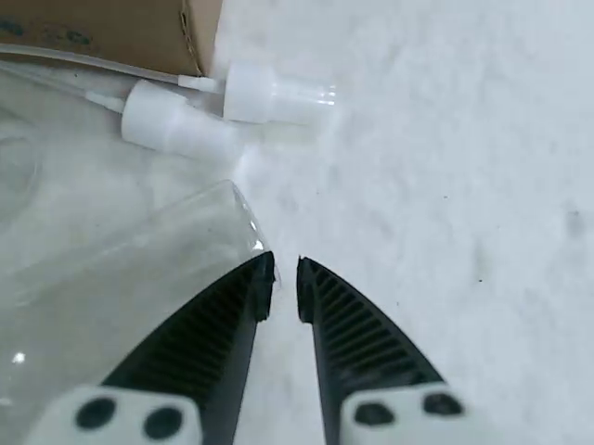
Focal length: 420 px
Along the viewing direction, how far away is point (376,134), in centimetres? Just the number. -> 18.2
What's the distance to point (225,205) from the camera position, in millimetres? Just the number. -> 167
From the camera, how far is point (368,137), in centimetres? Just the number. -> 18.1
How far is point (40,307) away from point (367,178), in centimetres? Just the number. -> 13.3
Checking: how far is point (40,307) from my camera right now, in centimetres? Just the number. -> 15.0
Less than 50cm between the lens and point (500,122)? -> Yes.
